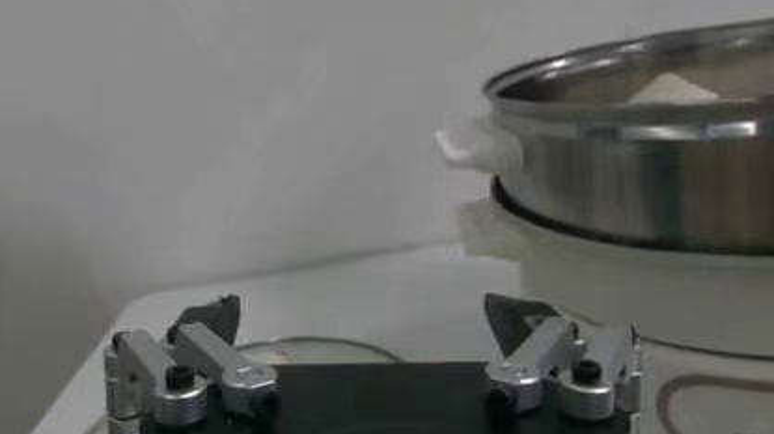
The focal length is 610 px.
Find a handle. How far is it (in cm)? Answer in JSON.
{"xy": [478, 146], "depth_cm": 37.6}
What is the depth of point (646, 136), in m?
0.287
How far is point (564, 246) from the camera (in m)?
0.341
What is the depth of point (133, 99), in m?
0.711
